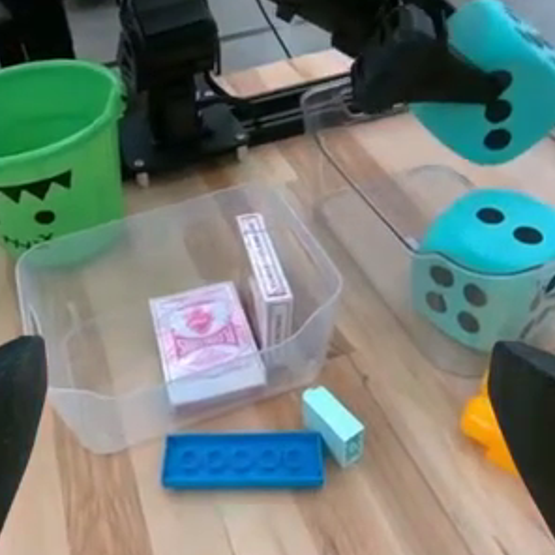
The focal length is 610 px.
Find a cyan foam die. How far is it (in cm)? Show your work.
Position in the image: (499, 235)
Edge pixels: (446, 335), (537, 199)
Size in pixels = sqrt((537 - 446)**2 + (335 - 199)**2) = 164 px
Real size ~ 11.0 cm
Distance from the camera = focal length * real size / size in pixels = 610 * 11.0 / 164 = 40.9 cm
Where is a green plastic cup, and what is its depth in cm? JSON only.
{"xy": [15, 134], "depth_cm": 56.6}
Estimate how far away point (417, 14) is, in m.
0.341
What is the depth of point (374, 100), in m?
0.353
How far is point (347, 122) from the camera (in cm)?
67.2
